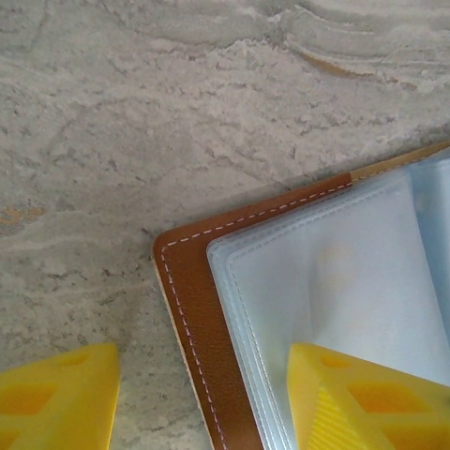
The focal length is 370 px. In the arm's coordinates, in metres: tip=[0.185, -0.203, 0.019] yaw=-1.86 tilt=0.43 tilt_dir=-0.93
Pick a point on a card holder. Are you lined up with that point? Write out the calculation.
Card holder: pixel (191, 309)
Spot straight below the gripper: (200, 359)
Error right in the picture ≈ -0.002 m
Error up in the picture ≈ 0.014 m
Picture right, in the arm's axes = (cos(yaw), sin(yaw)) = (cos(-1.86), sin(-1.86)) = (-0.285, -0.958)
Picture up, in the arm's axes = (-sin(yaw), cos(yaw)) = (0.958, -0.285)
Move = error right × picture right + error up × picture up = -0.002 × (-0.285, -0.958) + 0.014 × (0.958, -0.285) = (0.014, -0.002) m
New position = tip + move = (0.185, -0.203) + (0.014, -0.002) = (0.199, -0.205) m
Length of the move = √(0.014² + (-0.002)²) = 0.014 m
Lined up (within 0.02 m)? 0.014 < 0.02, so yes
